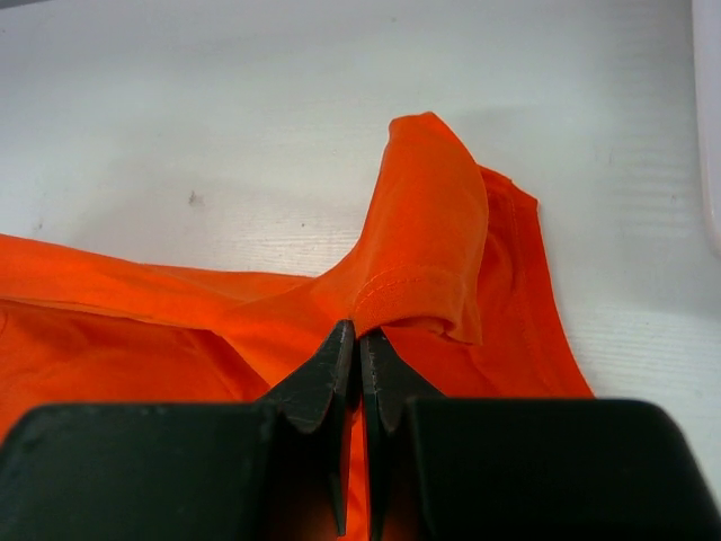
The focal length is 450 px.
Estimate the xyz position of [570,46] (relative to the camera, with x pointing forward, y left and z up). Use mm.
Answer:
(342, -167, 173)

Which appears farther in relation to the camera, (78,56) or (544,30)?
(78,56)

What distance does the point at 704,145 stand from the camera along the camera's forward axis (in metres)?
0.22

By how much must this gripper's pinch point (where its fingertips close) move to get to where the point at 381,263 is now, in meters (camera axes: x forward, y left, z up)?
(0.010, -0.009, 0.023)

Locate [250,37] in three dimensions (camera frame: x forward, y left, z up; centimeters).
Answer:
(43.7, 10.5, 22.9)

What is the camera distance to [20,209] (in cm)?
48.4

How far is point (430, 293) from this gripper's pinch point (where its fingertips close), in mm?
28

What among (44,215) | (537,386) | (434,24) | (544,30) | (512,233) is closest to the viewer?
(537,386)

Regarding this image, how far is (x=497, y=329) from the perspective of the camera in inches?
11.92

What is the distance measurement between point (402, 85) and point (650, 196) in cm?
20.9

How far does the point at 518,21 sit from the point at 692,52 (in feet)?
0.41

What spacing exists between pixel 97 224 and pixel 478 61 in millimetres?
393

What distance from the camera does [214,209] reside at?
16.09 inches

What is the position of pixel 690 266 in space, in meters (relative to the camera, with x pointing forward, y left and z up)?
(0.290, -0.220, 0.001)

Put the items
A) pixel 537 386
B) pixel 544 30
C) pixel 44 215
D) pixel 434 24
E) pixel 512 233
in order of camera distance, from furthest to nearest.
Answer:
pixel 44 215
pixel 434 24
pixel 544 30
pixel 512 233
pixel 537 386

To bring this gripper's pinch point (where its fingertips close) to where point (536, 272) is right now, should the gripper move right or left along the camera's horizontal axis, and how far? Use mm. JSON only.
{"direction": "right", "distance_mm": 127}

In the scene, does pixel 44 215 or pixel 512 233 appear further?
pixel 44 215

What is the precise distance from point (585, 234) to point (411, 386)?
10.82 inches

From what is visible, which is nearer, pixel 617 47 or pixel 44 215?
pixel 617 47

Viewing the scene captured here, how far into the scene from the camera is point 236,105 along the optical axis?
1.395 ft

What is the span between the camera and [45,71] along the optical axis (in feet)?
1.70

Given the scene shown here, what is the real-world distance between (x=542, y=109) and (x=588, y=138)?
0.04 m

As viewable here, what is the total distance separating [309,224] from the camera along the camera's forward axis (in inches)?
14.84

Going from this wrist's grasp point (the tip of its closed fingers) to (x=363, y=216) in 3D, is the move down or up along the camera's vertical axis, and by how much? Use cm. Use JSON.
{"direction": "up", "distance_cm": 6.3}

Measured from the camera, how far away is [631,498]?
29 millimetres

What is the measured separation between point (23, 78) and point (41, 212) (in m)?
0.19

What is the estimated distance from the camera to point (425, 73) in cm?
37.3
